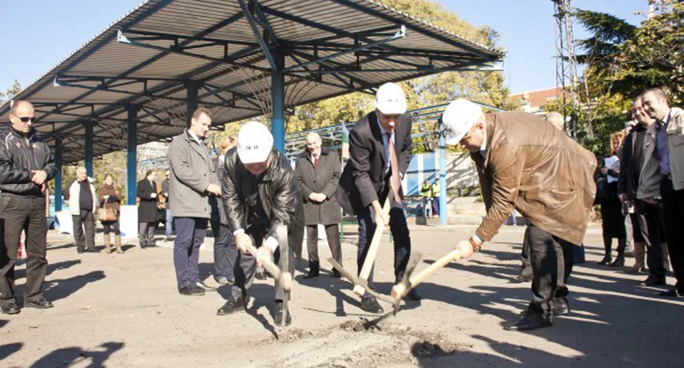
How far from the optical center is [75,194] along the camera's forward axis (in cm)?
1327

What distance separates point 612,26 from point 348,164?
76.9 ft

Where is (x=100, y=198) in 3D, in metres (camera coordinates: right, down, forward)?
(-5.49, 0.32, 13.16)

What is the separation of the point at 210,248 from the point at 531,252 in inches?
345

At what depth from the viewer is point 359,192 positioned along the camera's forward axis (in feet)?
18.1

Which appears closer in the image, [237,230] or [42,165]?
[237,230]

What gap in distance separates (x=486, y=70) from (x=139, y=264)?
8478 millimetres

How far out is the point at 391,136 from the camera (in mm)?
5516

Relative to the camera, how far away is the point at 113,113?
23.0 metres

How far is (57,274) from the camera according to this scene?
915cm

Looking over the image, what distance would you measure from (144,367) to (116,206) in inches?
396

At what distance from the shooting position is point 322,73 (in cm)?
1375

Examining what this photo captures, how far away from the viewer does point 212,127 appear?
75.8ft

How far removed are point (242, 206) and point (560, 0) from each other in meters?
21.9

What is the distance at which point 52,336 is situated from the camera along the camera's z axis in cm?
490

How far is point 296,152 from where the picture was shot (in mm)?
25312

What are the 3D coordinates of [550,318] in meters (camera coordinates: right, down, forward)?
(1.71, 1.10, 4.76)

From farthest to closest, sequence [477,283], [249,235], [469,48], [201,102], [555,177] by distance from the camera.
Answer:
[201,102] → [469,48] → [477,283] → [249,235] → [555,177]

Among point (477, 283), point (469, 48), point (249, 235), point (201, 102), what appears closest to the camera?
point (249, 235)

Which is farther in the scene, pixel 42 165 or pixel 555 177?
pixel 42 165

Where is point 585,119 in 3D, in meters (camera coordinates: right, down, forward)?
(9.28, -2.46, 22.08)

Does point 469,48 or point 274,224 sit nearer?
point 274,224

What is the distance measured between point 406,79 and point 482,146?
36.0 feet
